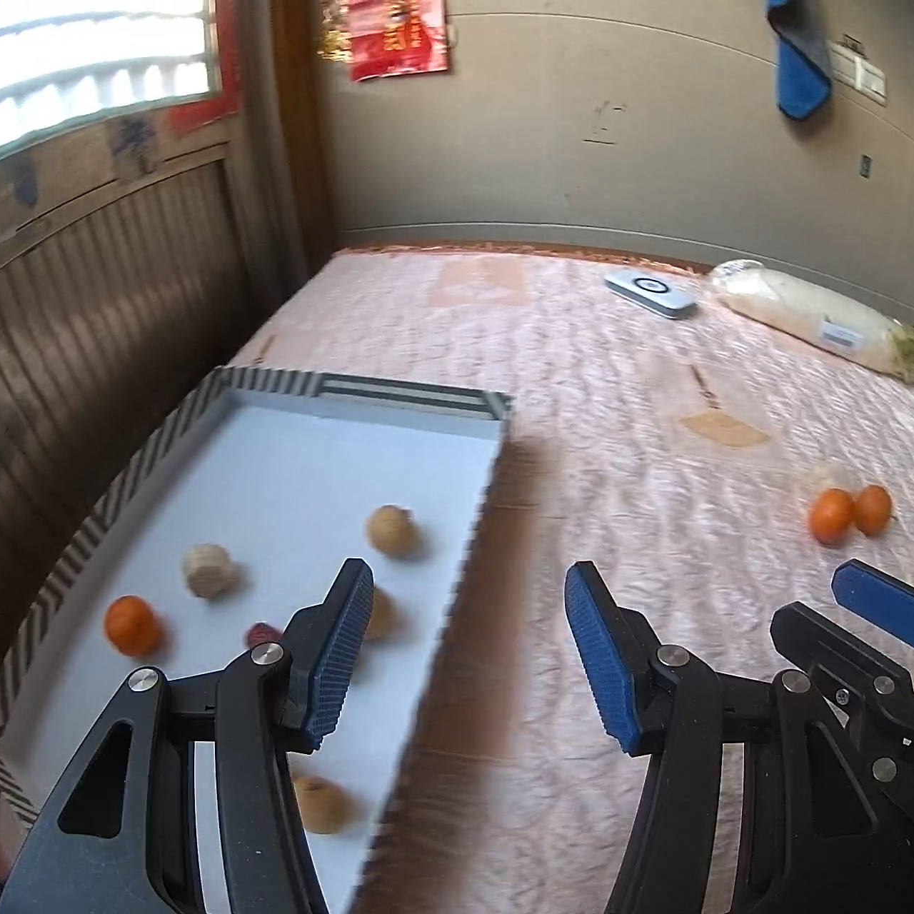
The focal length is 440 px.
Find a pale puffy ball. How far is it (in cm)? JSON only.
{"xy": [391, 530], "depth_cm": 20.3}
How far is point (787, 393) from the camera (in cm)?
31.5
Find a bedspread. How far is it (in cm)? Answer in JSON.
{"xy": [510, 817], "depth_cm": 13.0}
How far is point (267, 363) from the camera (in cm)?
36.0
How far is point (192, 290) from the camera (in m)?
0.434
